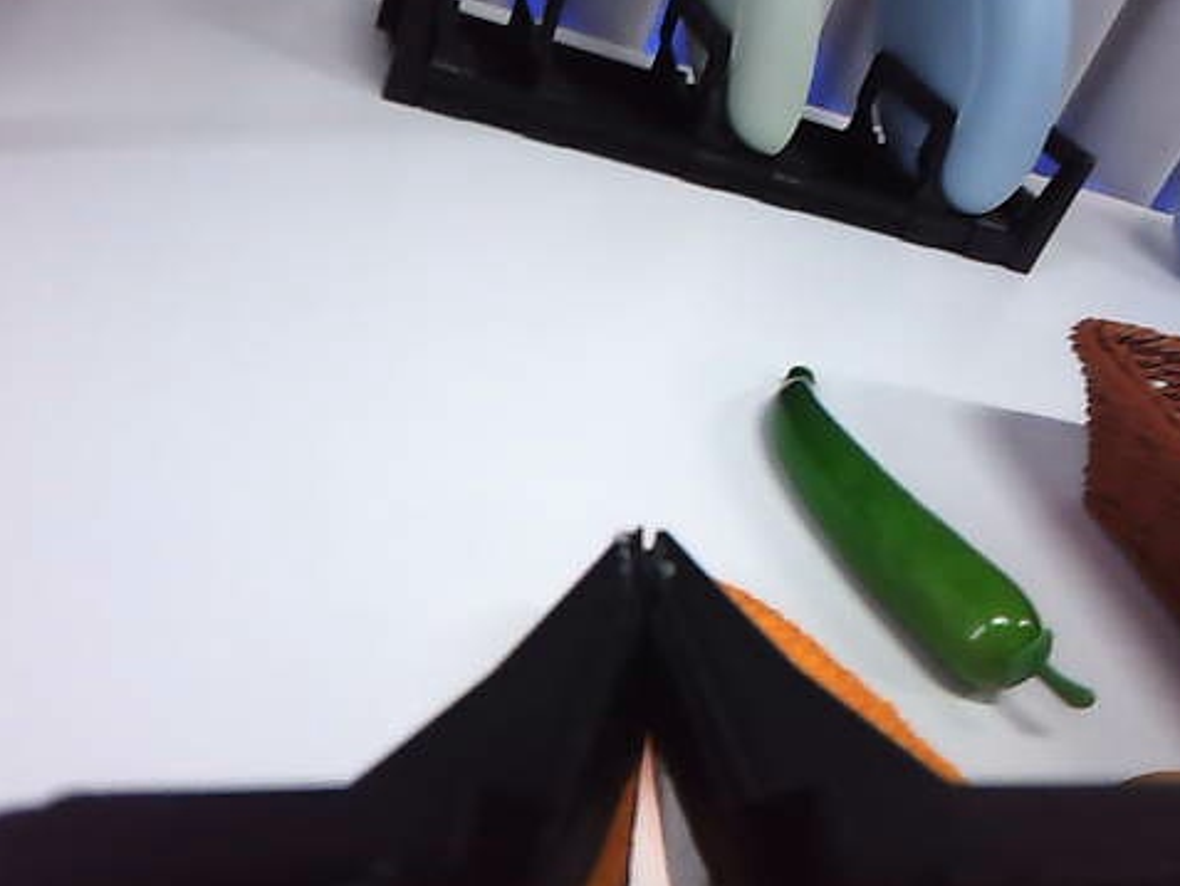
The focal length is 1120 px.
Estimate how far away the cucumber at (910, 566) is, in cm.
34.6
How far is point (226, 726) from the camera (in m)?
0.234
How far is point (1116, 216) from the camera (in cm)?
91.1
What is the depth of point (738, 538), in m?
0.358
